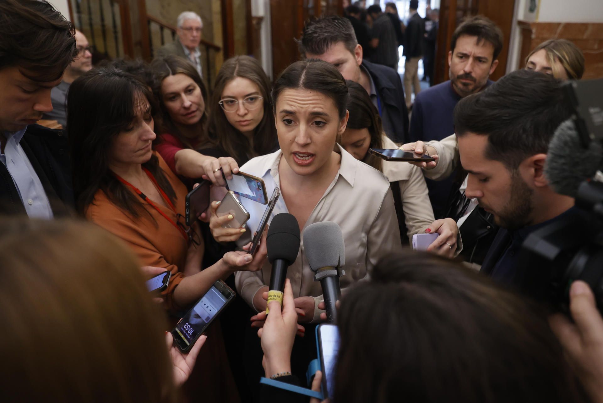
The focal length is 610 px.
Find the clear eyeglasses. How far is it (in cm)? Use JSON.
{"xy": [246, 103], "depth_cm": 183.7}
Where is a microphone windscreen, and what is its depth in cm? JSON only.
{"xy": [283, 238], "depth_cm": 120.0}
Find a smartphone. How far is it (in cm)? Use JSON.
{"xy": [327, 355], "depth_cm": 97.0}
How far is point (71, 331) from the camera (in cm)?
74.9
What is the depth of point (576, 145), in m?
0.863
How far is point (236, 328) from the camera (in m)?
1.713
